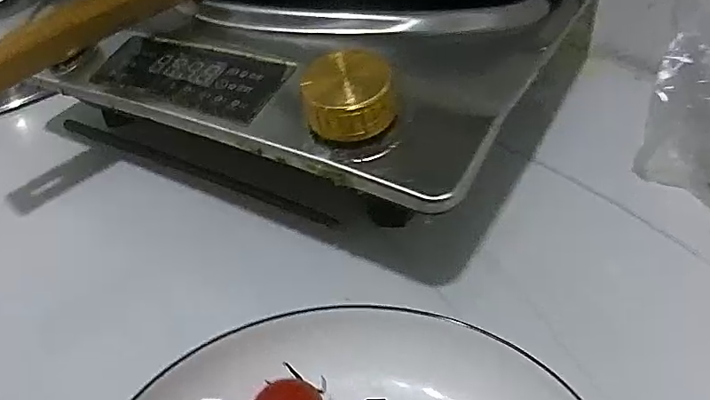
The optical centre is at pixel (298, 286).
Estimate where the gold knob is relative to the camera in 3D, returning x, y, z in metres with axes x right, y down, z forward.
(0.022, -0.071, 0.206)
